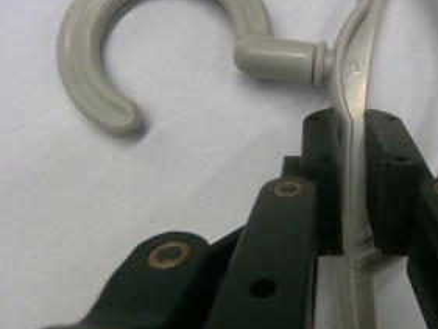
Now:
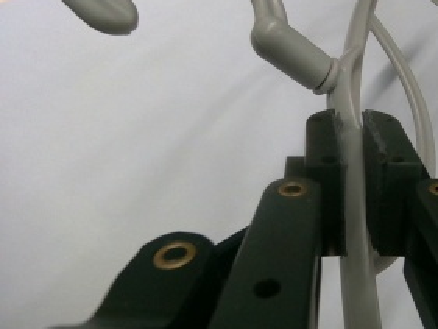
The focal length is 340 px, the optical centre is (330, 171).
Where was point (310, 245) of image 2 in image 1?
on the gripper
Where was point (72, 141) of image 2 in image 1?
out of view
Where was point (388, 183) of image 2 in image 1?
on the gripper
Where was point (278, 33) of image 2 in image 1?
moved
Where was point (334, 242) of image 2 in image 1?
on the gripper
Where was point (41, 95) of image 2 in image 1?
out of view
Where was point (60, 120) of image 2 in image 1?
out of view
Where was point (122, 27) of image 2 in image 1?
moved
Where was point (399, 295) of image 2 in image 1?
hidden
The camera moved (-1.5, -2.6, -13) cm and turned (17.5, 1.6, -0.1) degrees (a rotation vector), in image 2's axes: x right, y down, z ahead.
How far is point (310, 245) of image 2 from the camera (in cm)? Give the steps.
In image 1: it moves with the camera, so can't triangulate
Depth ≈ 6.1 cm
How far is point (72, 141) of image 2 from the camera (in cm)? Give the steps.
In image 1: out of view, so can't triangulate
Depth ≈ 24.4 cm
